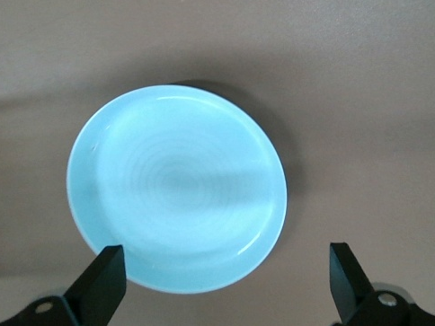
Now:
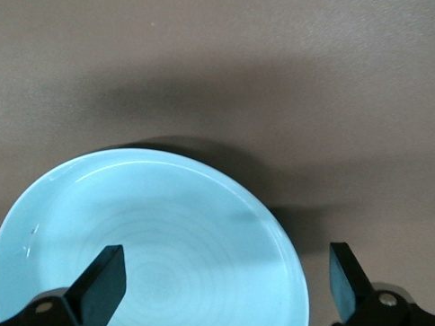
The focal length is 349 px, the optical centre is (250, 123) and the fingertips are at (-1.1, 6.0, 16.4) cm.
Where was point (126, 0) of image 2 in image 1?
out of view
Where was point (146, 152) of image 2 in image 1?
[183, 88]
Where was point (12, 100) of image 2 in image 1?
[80, 54]
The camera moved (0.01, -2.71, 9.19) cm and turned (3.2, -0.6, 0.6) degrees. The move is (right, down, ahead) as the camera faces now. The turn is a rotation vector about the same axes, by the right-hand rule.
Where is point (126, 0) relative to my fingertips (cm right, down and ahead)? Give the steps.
Match in image 1: out of view, so can't triangulate
Depth ≈ 18.6 cm
Right of the camera = (x - centre x) × depth / focal length = (126 - 250) × 18.6 / 349 = -6.6 cm
Down from the camera = (y - centre y) × depth / focal length = (0 - 123) × 18.6 / 349 = -6.6 cm
From the fingertips = (right, down, depth) - fingertips = (-6.6, -6.6, 18.6) - (-1.1, 6.0, 16.4) = (-5.5, -12.6, 2.2) cm
Between the fingers? no
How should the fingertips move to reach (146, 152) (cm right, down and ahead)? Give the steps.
Match in image 1: (183, 88)
Lens distortion: small
Corrected for the turn = (183, 88) rotated by (-3.2, 0.6, -0.6) degrees = (187, 108)
Disparity in y = 108 - 152 = -44 px
Pixels from centre = 108 - 123 = -15 px
Depth = (focal length × move down - pixels from centre × move ahead) / disparity = (349 × (-2.71) - (-15) × 9.19) / (-44) = (-945.79 - (-137.85)) / (-44) = -807.94 / (-44) = 18.4 cm
Right of the camera = (x - centre x) × depth / focal length = (146 - 250) × 18.4 / 349 = -5.5 cm
Down from the camera = (y - centre y) × depth / focal length = (152 - 123) × 18.4 / 349 = 1.5 cm
From the fingertips = (right, down, depth) - fingertips = (-5.5, 1.5, 18.4) - (-1.1, 6.0, 16.4) = (-4.4, -4.5, 2.0) cm
Between the fingers? no
